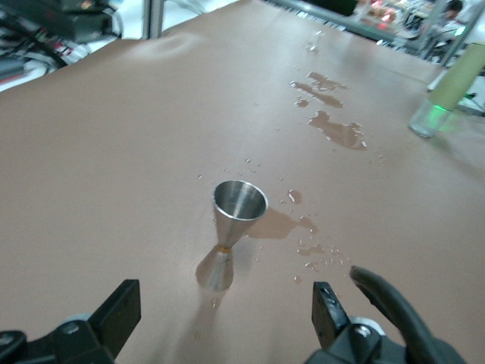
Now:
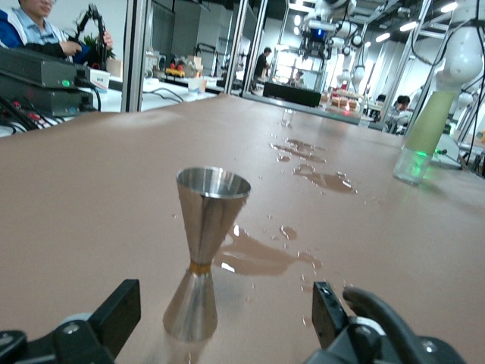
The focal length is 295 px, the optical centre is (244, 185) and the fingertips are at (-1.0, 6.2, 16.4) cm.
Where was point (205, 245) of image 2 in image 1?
[230, 240]
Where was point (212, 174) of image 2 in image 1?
[239, 192]
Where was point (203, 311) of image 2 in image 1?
[224, 274]
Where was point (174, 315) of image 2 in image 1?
[204, 273]
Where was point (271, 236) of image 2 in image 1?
[280, 200]
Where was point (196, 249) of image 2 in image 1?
[223, 241]
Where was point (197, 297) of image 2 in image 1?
[221, 266]
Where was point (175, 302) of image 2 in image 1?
[204, 265]
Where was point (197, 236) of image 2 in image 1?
[225, 236]
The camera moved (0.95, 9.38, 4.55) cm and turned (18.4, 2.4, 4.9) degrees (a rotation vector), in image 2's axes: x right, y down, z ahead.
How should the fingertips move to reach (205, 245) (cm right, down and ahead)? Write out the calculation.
In image 1: (230, 240)
Lens distortion: small
Corrected for the turn = (230, 240) rotated by (-18.4, -2.4, -4.9) degrees = (225, 350)
Shift in y = 350 - 245 = 105 px
Pixels from centre = 350 - 185 = 165 px
Depth = (focal length × move down - pixels from centre × move ahead) / shift = (295 × 9.38 - 165 × 4.55) / 105 = (2767.1 - 750.75) / 105 = 2016.35 / 105 = 19.2 cm
Right of the camera = (x - centre x) × depth / focal length = (205 - 244) × 19.2 / 295 = -2.5 cm
Down from the camera = (y - centre y) × depth / focal length = (245 - 185) × 19.2 / 295 = 3.9 cm
Offset = (right, down, depth) - fingertips = (-2.5, 3.9, 19.2) - (-1.0, 6.2, 16.4) = (-1.5, -2.3, 2.8) cm
Is that point where the fingertips would close? no
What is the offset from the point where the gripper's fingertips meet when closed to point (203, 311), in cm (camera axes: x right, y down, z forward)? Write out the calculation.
In image 1: (224, 274)
Lens distortion: small
Corrected for the turn = (224, 274) rotated by (-18.4, -2.4, -4.9) degrees = (221, 396)
Shift in y = 396 - 311 = 85 px
Pixels from centre = 396 - 185 = 211 px
Depth = (focal length × move down - pixels from centre × move ahead) / shift = (295 × 9.38 - 211 × 4.55) / 85 = (2767.1 - 960.05) / 85 = 1807.05 / 85 = 21.3 cm
Right of the camera = (x - centre x) × depth / focal length = (203 - 244) × 21.3 / 295 = -3.0 cm
Down from the camera = (y - centre y) × depth / focal length = (311 - 185) × 21.3 / 295 = 9.1 cm
Offset = (right, down, depth) - fingertips = (-3.0, 9.1, 21.3) - (-1.0, 6.2, 16.4) = (-2.0, 2.9, 4.9) cm
Is that point where the fingertips would close? no
